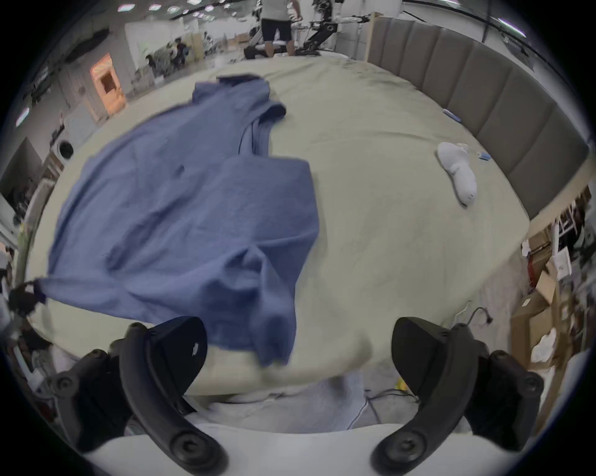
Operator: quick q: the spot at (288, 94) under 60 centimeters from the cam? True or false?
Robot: True.
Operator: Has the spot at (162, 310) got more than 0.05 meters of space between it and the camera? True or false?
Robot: True.
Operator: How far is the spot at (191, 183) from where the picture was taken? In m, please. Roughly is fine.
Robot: I'd estimate 0.17 meters.
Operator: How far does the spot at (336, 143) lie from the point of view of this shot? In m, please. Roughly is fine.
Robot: The spot at (336, 143) sits about 0.21 meters away.
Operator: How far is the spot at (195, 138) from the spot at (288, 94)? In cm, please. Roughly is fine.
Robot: approx 21 centimeters
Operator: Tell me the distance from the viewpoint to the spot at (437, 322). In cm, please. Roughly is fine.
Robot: Maybe 12 centimeters.
